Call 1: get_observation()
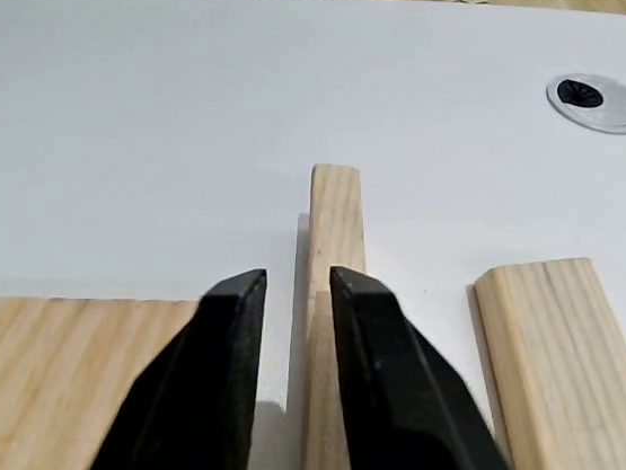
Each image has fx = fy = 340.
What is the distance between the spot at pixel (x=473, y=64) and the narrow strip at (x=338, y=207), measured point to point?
169 mm
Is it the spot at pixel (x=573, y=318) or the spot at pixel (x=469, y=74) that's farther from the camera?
The spot at pixel (x=469, y=74)
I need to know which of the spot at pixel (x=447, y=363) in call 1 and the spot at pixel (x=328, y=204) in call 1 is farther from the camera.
The spot at pixel (x=328, y=204) in call 1
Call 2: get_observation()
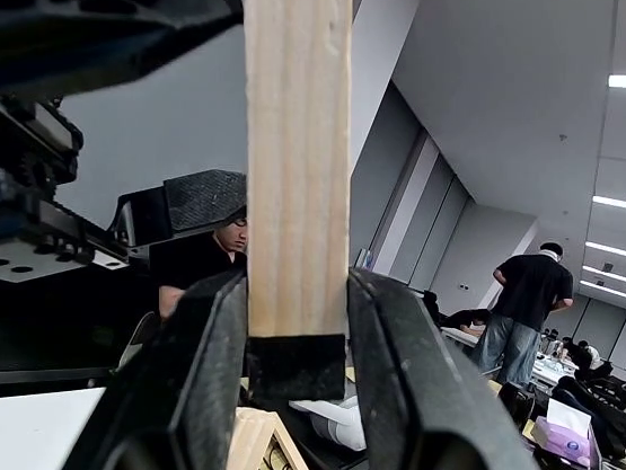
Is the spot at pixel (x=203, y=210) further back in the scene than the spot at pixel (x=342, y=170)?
Yes
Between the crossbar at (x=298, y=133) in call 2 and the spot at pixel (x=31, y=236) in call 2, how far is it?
90 mm
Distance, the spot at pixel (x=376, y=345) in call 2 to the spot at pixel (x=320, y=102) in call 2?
65 mm
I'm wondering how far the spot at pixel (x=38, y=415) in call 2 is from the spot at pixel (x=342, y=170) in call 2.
590 mm
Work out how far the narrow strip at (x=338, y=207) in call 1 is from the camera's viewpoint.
140 mm
